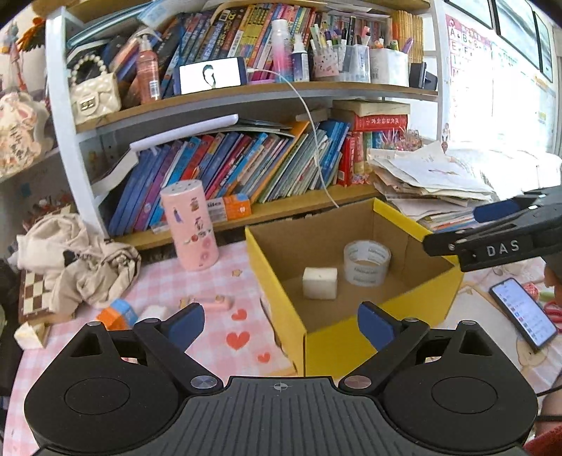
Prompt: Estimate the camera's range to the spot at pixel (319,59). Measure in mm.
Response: about 494 mm

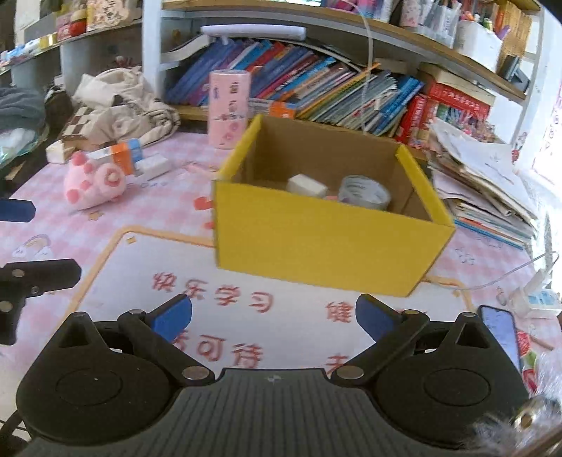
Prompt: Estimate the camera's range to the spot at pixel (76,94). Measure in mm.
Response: about 417 mm

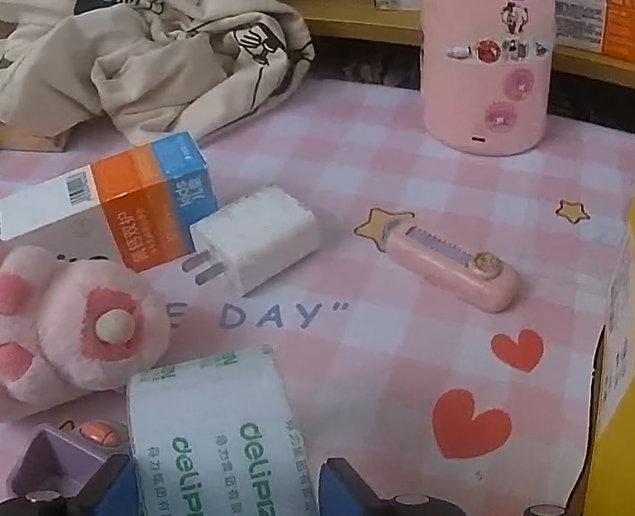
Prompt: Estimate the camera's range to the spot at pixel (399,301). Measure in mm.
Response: about 299 mm

